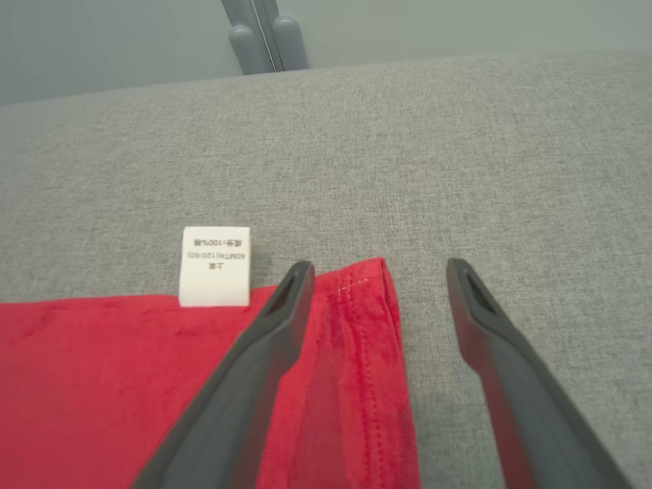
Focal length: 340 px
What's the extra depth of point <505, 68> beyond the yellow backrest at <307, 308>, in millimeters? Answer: Not visible.
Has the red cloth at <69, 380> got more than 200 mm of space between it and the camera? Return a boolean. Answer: False
